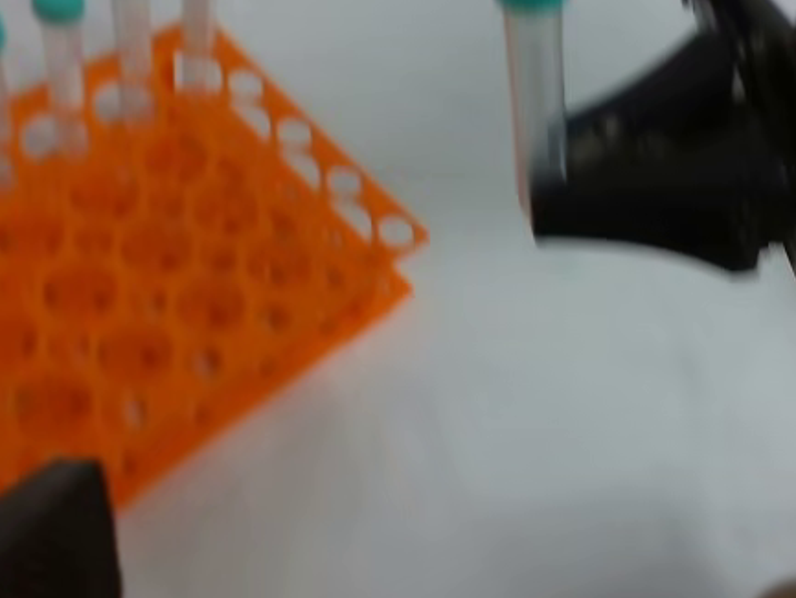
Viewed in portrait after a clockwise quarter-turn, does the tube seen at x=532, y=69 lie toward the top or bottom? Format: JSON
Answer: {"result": "bottom"}
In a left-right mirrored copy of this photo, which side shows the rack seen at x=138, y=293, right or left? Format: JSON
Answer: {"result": "right"}
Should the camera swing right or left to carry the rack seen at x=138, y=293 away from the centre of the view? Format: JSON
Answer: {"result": "right"}
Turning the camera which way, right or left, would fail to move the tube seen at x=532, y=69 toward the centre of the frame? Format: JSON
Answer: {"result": "left"}
